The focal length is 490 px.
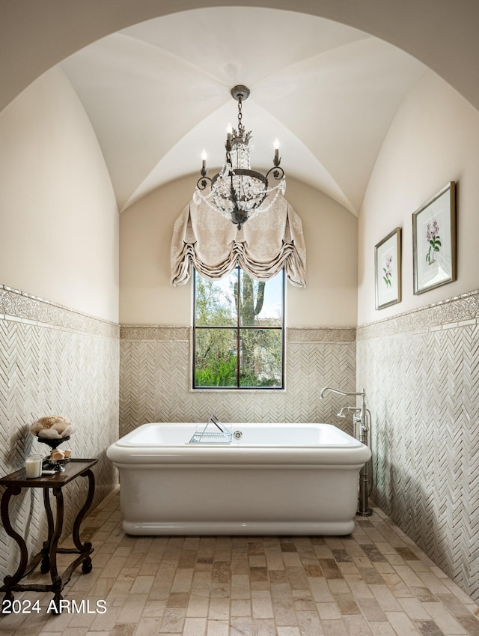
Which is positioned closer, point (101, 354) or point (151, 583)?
point (151, 583)

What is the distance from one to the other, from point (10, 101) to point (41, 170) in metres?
0.93

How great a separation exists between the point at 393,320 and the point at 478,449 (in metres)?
1.43

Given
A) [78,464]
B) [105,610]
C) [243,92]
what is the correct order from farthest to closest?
[243,92] > [78,464] > [105,610]

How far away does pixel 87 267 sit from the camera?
3.73 m

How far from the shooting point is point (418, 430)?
317cm

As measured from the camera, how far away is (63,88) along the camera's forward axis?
3.18 meters

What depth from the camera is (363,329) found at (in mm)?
4523

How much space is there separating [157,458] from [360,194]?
299cm

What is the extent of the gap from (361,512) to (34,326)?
2.68m

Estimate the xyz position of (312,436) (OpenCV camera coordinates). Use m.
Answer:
(0.63, 1.01, 4.17)

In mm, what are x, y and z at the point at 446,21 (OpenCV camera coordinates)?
(792, -1134, 1859)

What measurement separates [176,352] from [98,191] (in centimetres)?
164

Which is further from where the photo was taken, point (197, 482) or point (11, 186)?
point (197, 482)

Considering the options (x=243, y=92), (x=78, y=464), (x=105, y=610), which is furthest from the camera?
(x=243, y=92)

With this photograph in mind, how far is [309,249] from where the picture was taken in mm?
4789

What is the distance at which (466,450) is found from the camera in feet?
8.27

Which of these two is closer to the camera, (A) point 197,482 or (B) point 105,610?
(B) point 105,610

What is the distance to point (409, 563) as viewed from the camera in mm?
2822

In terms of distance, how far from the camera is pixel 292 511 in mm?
3180

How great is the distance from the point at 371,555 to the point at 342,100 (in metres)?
3.05

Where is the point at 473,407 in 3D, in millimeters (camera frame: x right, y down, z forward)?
(1186, 452, 2463)

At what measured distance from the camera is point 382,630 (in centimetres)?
214
